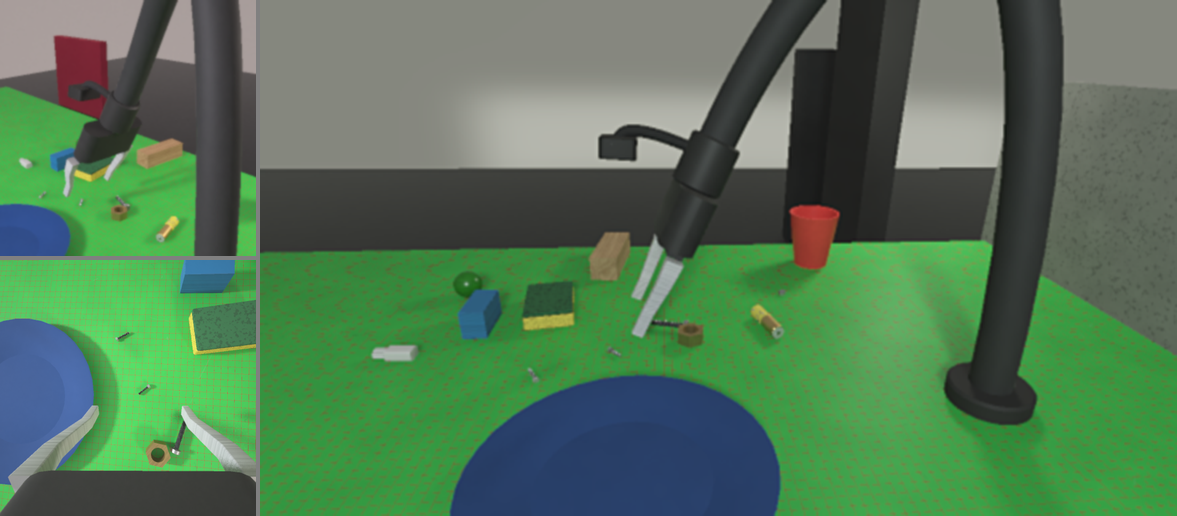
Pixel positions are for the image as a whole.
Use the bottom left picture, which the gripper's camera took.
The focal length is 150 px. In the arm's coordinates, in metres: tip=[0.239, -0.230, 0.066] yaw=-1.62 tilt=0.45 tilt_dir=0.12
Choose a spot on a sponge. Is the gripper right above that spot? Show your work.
Sponge: pixel (228, 327)
Spot straight below the gripper: (142, 407)
Error right in the picture ≈ 0.125 m
Error up in the picture ≈ 0.118 m
Picture right, in the arm's axes = (cos(yaw), sin(yaw)) = (cos(-1.62), sin(-1.62)) = (-0.049, -0.999)
Picture up, in the arm's axes = (-sin(yaw), cos(yaw)) = (0.999, -0.049)
Move = error right × picture right + error up × picture up = 0.125 × (-0.049, -0.999) + 0.118 × (0.999, -0.049) = (0.112, -0.131) m
New position = tip + move = (0.239, -0.230) + (0.112, -0.131) = (0.351, -0.361) m
Distance to move = √(0.112² + (-0.131)²) = 0.172 m
Lined up (within 0.02 m)? 0.172 ≥ 0.02, so no
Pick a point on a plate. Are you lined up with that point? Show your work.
Plate: pixel (22, 393)
Spot straight below the gripper: (142, 407)
Error right in the picture ≈ -0.208 m
Error up in the picture ≈ 0.022 m
Picture right, in the arm's axes = (cos(yaw), sin(yaw)) = (cos(-1.62), sin(-1.62)) = (-0.049, -0.999)
Picture up, in the arm's axes = (-sin(yaw), cos(yaw)) = (0.999, -0.049)
Move = error right × picture right + error up × picture up = -0.208 × (-0.049, -0.999) + 0.022 × (0.999, -0.049) = (0.032, 0.207) m
New position = tip + move = (0.239, -0.230) + (0.032, 0.207) = (0.271, -0.023) m
Distance to move = √(0.032² + 0.207²) = 0.209 m
Lined up (within 0.02 m)? 0.209 ≥ 0.02, so no
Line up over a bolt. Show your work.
Bolt: pixel (144, 389)
Spot straight below the gripper: (142, 407)
Error right in the picture ≈ 0.003 m
Error up in the picture ≈ 0.030 m
Picture right, in the arm's axes = (cos(yaw), sin(yaw)) = (cos(-1.62), sin(-1.62)) = (-0.049, -0.999)
Picture up, in the arm's axes = (-sin(yaw), cos(yaw)) = (0.999, -0.049)
Move = error right × picture right + error up × picture up = 0.003 × (-0.049, -0.999) + 0.030 × (0.999, -0.049) = (0.030, -0.004) m
New position = tip + move = (0.239, -0.230) + (0.030, -0.004) = (0.269, -0.234) m
Distance to move = √(0.030² + (-0.004)²) = 0.030 m
Lined up before the move (within 0.02 m)? 0.030 ≥ 0.02, so no
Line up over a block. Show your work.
Block: pixel (206, 276)
Spot straight below the gripper: (142, 407)
Error right in the picture ≈ 0.093 m
Error up in the picture ≈ 0.192 m
Picture right, in the arm's axes = (cos(yaw), sin(yaw)) = (cos(-1.62), sin(-1.62)) = (-0.049, -0.999)
Picture up, in the arm's axes = (-sin(yaw), cos(yaw)) = (0.999, -0.049)
Move = error right × picture right + error up × picture up = 0.093 × (-0.049, -0.999) + 0.192 × (0.999, -0.049) = (0.187, -0.102) m
New position = tip + move = (0.239, -0.230) + (0.187, -0.102) = (0.426, -0.332) m
Distance to move = √(0.187² + (-0.102)²) = 0.213 m
Lined up before the move (within 0.02 m)? 0.213 ≥ 0.02, so no
